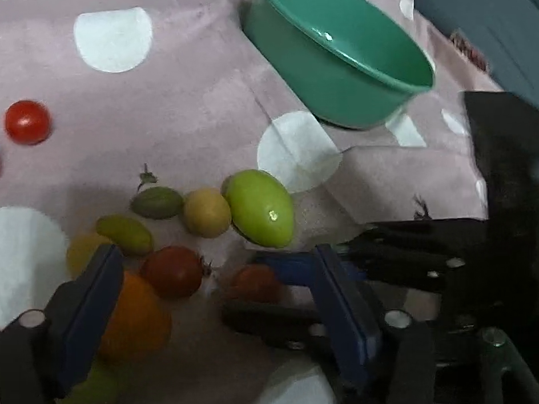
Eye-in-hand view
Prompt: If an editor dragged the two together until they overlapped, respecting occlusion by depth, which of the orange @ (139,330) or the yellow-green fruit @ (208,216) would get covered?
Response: the yellow-green fruit

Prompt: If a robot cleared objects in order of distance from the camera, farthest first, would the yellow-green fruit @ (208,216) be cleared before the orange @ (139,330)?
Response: yes

